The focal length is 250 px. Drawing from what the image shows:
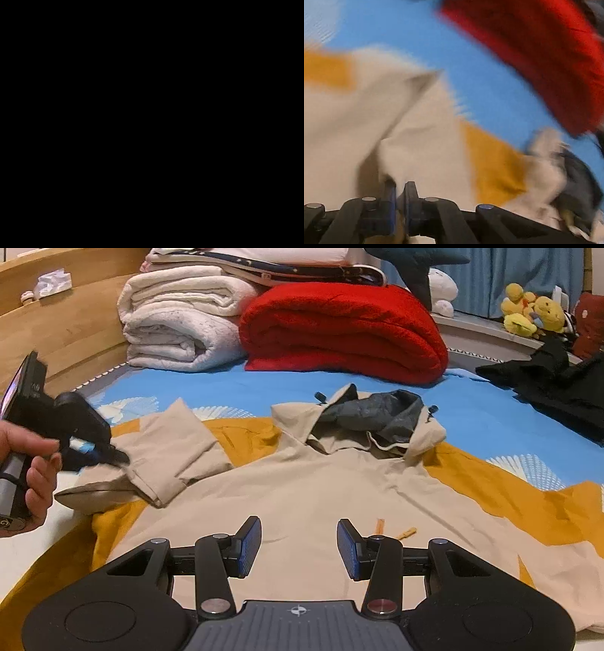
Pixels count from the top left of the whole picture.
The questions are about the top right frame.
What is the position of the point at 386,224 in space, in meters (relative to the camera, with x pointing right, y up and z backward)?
(-0.027, -0.043, -0.095)

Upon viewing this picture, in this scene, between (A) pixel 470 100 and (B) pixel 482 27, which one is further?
(B) pixel 482 27

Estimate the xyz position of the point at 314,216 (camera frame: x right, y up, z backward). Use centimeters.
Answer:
(-4.9, -3.5, -7.5)

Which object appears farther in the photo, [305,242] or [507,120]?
[507,120]

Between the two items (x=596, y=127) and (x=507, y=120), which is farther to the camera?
(x=596, y=127)

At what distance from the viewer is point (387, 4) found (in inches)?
19.04

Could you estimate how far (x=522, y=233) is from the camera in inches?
3.17

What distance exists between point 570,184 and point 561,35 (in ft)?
1.167

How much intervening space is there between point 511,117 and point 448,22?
286 millimetres

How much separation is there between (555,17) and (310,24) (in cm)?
51.7

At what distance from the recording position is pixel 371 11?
431mm

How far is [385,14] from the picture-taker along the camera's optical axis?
456 mm

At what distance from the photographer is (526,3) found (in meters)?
0.536

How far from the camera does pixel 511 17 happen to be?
0.580 metres

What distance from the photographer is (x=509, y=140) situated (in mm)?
471

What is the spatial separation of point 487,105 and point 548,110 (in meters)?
0.309

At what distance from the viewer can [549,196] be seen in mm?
360

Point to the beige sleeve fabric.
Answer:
(326,130)
